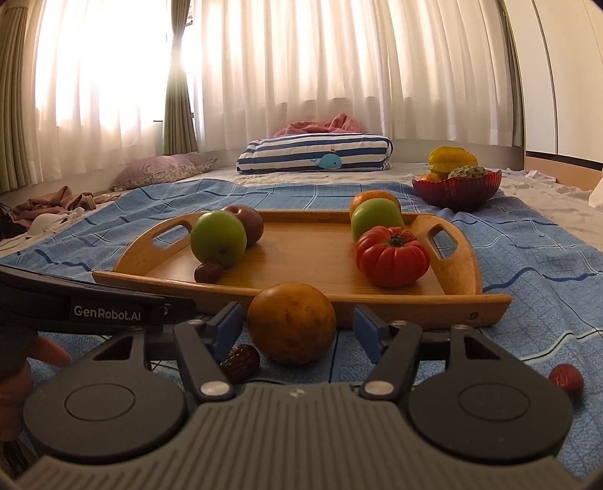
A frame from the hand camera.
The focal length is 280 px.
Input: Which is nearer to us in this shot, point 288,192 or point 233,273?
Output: point 233,273
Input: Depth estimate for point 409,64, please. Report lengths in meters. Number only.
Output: 1.381
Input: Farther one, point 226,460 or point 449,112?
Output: point 449,112
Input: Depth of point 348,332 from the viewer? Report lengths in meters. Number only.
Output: 0.185
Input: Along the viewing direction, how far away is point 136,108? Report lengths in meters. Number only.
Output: 1.363
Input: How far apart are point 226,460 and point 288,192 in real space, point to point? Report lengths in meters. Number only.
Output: 0.662
